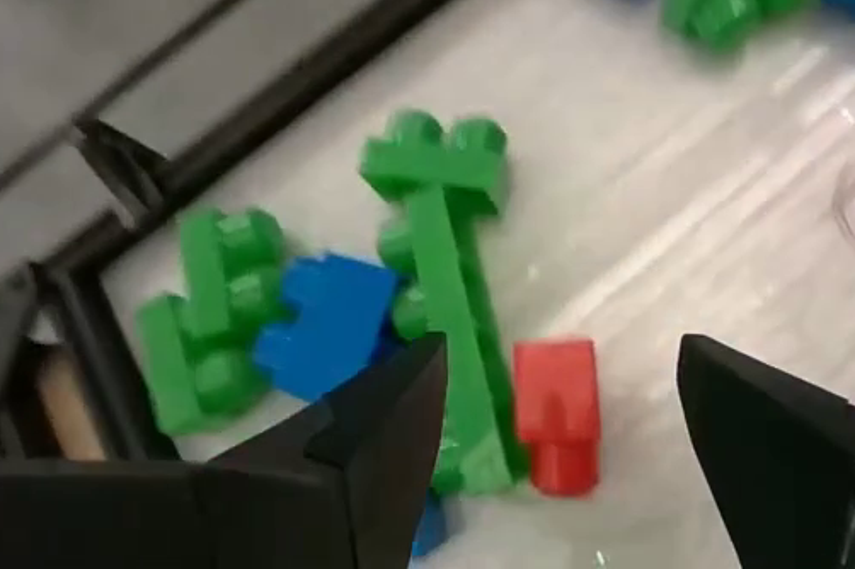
the green block near x=205, y=312 depth value: 24.1 centimetres
the red block near x=556, y=414 width, estimated: 3.1 centimetres
the red block near x=556, y=414 tip-to-tip length: 5.7 centimetres
camera-to-blue block near x=332, y=324 distance: 23.1 centimetres
estimated depth of the red block near x=556, y=414: 20.3 centimetres
